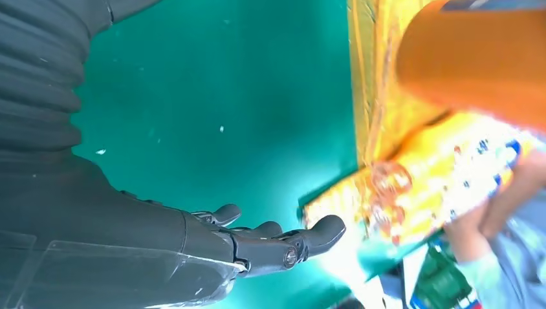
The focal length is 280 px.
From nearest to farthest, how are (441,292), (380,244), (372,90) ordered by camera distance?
1. (372,90)
2. (380,244)
3. (441,292)

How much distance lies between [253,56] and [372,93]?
0.16 metres

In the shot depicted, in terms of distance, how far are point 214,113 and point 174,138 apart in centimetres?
4.1

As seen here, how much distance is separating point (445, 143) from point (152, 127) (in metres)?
0.37

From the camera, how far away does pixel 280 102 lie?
279mm

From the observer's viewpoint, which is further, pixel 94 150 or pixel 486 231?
pixel 486 231

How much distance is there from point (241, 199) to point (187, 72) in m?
0.16

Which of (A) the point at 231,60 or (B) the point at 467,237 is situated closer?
(A) the point at 231,60

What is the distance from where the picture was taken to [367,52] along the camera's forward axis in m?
0.29

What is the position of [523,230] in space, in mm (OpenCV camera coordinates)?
(519, 158, 570)

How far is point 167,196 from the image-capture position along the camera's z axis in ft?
0.90

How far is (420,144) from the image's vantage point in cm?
38.6

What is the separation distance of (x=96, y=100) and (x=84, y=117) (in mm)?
16

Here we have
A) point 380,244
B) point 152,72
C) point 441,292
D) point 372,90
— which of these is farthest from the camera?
point 441,292

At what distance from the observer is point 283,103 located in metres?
0.28

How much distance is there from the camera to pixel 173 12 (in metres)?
0.20

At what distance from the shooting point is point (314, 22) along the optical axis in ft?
0.82

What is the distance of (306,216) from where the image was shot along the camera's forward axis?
1.303ft

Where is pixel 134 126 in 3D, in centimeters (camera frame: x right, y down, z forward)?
(-11.2, -2.3, 22.5)

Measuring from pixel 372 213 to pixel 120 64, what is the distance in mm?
421

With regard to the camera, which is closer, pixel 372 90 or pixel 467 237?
pixel 372 90

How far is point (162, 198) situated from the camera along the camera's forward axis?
0.27m

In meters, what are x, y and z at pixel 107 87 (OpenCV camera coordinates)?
(-0.120, -0.049, 0.201)
